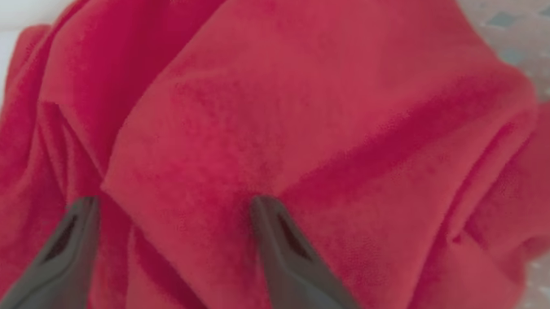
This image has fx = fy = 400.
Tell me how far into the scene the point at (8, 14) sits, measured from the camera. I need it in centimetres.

11.5 cm.

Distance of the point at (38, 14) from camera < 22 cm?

Yes.

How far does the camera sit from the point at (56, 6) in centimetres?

12.3 cm.

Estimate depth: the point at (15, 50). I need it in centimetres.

11.6 cm.

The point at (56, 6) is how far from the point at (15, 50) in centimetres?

2.1 cm.

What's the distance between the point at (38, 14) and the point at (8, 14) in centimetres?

1.0 cm.

